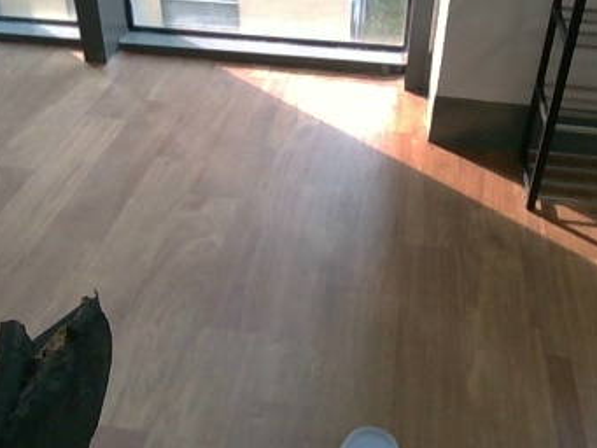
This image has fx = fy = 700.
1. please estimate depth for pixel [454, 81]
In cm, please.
About 125.2 cm.
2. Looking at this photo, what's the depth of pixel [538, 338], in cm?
About 91.0 cm.
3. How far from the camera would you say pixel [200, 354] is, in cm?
About 89.8 cm.
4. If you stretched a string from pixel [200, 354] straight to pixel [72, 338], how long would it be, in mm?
About 826 mm.
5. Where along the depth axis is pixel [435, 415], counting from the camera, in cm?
About 82.1 cm.
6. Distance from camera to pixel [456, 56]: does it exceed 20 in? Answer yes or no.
Yes.
